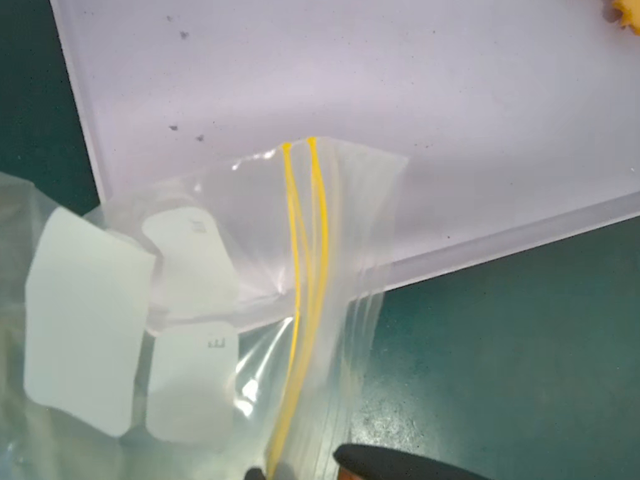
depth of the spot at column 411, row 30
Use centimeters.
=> About 26.1 centimetres.
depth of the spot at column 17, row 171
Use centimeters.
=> About 19.5 centimetres.
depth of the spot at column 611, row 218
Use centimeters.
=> About 30.9 centimetres.
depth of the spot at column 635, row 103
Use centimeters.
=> About 31.6 centimetres.
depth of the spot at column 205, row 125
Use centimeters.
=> About 22.3 centimetres.
